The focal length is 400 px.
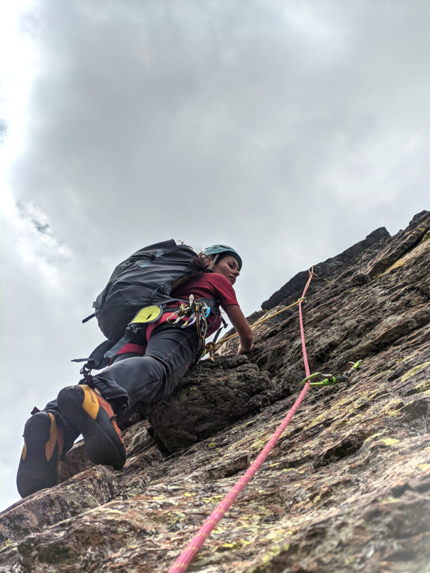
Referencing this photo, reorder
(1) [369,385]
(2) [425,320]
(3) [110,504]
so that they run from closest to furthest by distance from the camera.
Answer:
(3) [110,504]
(1) [369,385]
(2) [425,320]

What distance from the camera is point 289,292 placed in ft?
42.9

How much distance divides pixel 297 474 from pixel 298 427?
2.89 ft

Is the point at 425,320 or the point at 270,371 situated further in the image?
the point at 270,371

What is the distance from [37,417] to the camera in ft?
11.0

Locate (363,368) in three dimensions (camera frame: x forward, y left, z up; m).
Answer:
(4.14, -1.55, -0.85)

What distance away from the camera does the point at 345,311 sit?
20.7 ft

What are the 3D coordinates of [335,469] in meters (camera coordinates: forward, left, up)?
(2.18, -0.66, -1.00)

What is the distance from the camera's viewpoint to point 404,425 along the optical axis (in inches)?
87.0

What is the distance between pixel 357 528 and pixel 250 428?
284 centimetres

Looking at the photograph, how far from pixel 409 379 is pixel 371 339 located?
1979mm

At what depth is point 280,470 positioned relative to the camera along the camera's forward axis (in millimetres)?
2553

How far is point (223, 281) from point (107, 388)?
111 inches

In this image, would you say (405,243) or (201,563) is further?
(405,243)

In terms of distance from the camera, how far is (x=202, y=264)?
19.2ft

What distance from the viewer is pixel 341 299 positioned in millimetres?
7379

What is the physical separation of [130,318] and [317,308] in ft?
13.4

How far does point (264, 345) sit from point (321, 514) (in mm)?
5909

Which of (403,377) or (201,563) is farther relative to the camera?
(403,377)

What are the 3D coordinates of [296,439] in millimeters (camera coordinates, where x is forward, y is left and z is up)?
(3021, -618, -1165)

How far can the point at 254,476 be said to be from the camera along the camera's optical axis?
2592mm

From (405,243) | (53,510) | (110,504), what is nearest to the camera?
(110,504)

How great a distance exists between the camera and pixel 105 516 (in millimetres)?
1969
